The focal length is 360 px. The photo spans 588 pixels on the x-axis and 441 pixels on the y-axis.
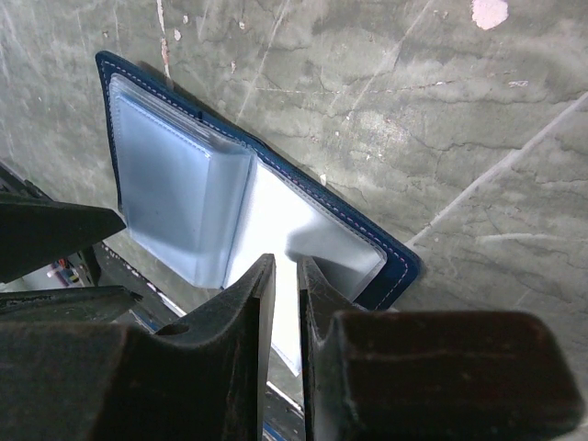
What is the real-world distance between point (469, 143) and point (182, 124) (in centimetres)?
10.3

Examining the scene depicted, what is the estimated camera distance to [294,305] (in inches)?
6.60

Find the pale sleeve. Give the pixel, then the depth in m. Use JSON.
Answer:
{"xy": [303, 225], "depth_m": 0.143}

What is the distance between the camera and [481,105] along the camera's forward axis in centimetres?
8.8

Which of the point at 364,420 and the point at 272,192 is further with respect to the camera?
the point at 272,192

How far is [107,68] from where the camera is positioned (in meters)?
0.154

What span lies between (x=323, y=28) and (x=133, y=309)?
0.316 metres

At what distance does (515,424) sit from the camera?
30 millimetres

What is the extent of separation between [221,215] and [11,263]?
0.399 ft

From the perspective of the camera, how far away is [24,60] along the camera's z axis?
0.778 feet

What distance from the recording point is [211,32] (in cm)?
12.9

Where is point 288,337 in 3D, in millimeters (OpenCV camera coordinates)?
(-7, 61, 183)

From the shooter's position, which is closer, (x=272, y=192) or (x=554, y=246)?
(x=554, y=246)

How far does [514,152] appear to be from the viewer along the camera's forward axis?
0.291ft

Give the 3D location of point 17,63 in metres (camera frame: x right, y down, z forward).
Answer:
(-0.195, -0.106, 0.246)

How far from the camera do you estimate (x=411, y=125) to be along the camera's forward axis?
0.332 ft
